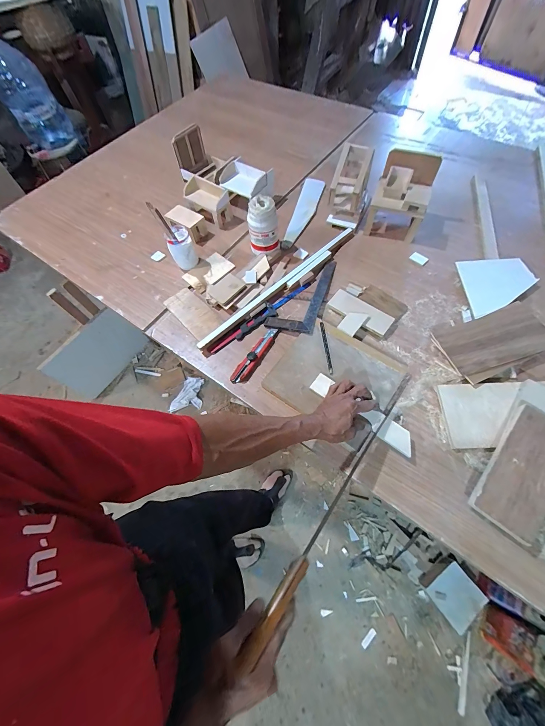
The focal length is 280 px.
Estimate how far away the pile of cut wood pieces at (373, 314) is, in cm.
65.9
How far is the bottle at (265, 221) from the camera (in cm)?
72.1
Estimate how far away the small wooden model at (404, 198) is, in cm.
73.1
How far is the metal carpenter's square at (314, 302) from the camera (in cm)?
70.0
